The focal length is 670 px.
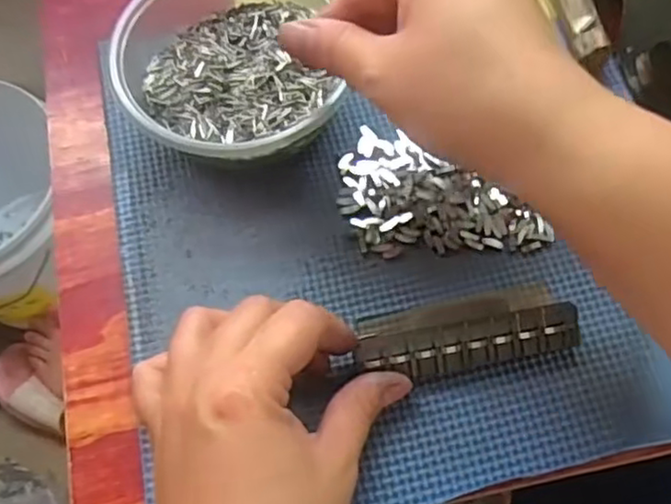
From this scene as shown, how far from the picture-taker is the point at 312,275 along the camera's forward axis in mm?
315

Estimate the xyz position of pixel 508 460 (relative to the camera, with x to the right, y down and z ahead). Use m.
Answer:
(0.074, 0.089, 0.280)

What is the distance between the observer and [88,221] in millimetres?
343

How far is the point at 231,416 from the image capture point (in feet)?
0.73

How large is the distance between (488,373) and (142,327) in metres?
0.16

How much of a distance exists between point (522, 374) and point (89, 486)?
0.642 feet

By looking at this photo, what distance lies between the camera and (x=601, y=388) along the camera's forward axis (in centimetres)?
29.0

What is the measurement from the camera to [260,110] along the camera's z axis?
0.32 meters

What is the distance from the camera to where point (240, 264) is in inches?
12.67

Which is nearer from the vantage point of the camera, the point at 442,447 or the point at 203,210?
the point at 442,447

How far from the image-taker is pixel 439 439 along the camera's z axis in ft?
0.93

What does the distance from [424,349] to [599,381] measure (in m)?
0.08

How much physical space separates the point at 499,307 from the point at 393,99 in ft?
0.40

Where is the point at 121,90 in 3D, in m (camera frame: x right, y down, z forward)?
(-0.098, -0.073, 0.309)

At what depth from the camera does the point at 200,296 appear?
12.37 inches

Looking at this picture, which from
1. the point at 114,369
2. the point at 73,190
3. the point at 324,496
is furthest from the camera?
the point at 73,190

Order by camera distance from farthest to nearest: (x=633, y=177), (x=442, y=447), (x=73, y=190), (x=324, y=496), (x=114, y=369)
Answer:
(x=73, y=190)
(x=114, y=369)
(x=442, y=447)
(x=324, y=496)
(x=633, y=177)

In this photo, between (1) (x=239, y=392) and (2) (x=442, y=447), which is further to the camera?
(2) (x=442, y=447)

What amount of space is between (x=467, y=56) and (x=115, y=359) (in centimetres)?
20.9

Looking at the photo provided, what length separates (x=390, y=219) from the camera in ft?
1.06

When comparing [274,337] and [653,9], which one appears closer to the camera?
[274,337]

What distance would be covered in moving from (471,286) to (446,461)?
0.269 ft

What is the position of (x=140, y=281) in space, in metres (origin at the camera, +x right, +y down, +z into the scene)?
(-0.093, 0.014, 0.318)
